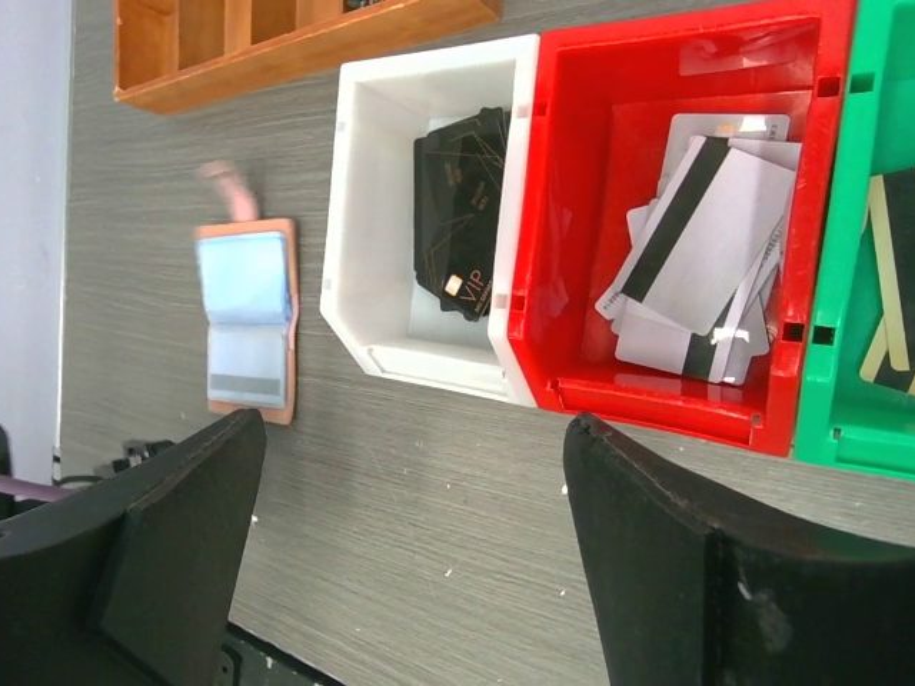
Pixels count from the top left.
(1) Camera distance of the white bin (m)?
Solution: 0.387
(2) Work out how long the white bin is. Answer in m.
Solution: 0.182
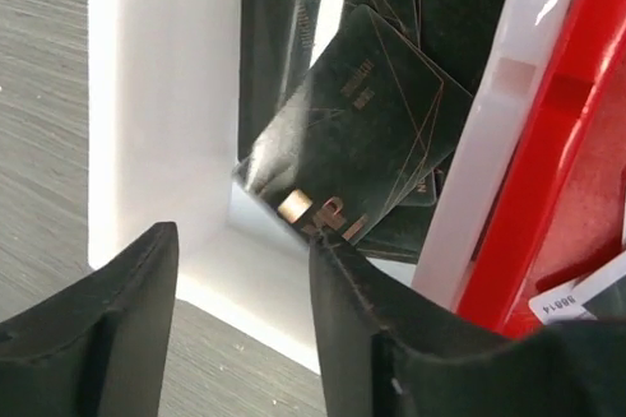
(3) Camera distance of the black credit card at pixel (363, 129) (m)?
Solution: 0.192
